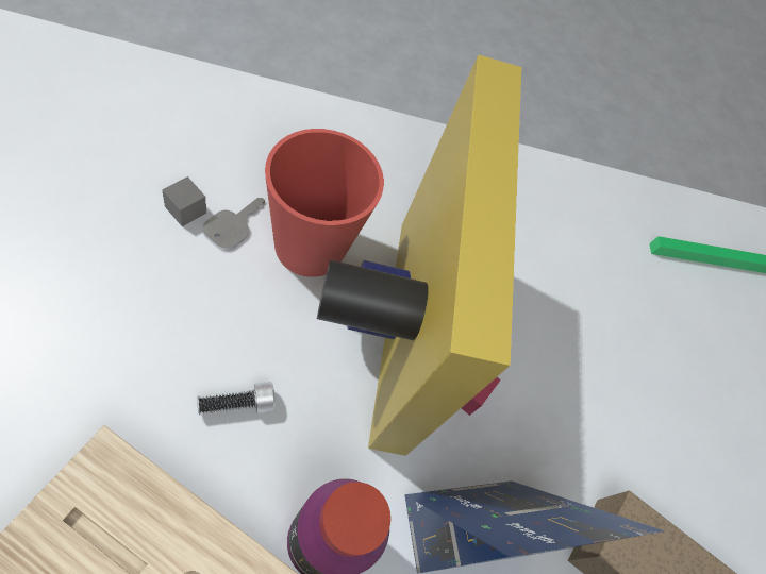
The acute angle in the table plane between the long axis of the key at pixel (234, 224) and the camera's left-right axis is 52°.
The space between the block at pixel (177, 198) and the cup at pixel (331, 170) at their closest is 49 millimeters.
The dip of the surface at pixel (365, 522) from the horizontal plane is 0°.
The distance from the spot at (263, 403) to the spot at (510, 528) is 163 millimeters.
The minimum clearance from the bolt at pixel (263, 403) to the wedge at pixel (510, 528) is 96 millimeters.
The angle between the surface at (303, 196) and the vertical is 8°.
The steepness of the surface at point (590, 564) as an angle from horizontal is 90°.
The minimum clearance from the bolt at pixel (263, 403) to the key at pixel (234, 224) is 103 millimeters.
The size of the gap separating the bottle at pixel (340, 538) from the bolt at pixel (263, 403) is 59 millimeters.
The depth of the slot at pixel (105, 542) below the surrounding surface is 6 millimeters.
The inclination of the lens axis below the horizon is 60°.
